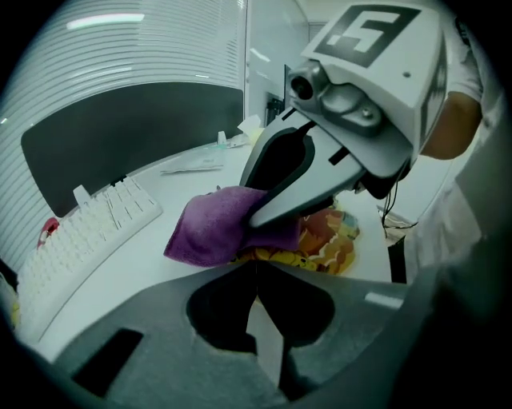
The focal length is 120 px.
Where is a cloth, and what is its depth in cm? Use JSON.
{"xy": [210, 228], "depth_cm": 9.3}
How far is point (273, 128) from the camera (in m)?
0.107
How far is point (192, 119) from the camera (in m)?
0.355
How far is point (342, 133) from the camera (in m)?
0.060
